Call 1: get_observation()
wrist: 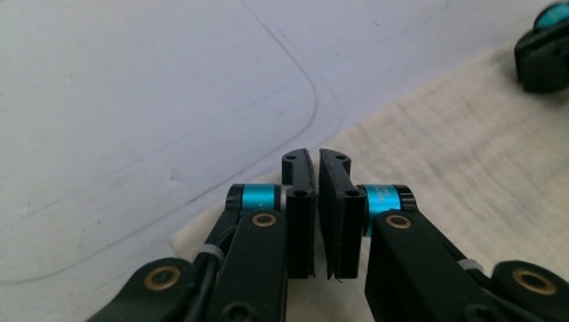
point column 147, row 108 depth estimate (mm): 123
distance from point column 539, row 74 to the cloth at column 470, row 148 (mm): 56
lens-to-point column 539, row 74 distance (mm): 145
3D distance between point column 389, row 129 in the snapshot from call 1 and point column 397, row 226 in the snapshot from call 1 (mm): 79
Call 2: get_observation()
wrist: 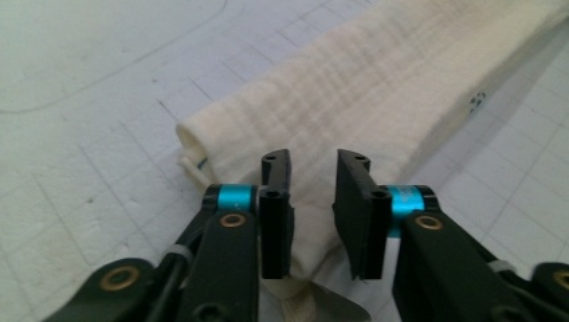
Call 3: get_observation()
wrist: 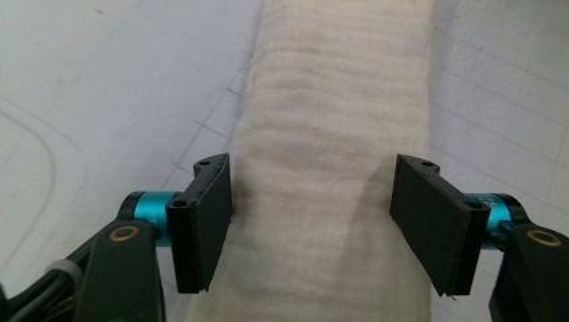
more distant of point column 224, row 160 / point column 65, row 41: point column 65, row 41
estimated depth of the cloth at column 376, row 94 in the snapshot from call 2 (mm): 139
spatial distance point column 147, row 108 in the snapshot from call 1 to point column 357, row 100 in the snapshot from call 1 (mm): 95
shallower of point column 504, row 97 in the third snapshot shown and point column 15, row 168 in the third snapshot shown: point column 15, row 168 in the third snapshot shown
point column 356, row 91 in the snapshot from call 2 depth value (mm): 137
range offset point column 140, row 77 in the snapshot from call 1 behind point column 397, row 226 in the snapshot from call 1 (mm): 64
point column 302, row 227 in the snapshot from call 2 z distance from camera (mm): 95
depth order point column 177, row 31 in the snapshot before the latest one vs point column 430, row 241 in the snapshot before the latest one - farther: point column 177, row 31 in the snapshot before the latest one
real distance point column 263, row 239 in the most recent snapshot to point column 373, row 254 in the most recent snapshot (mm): 32
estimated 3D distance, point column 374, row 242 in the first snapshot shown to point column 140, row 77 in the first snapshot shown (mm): 120
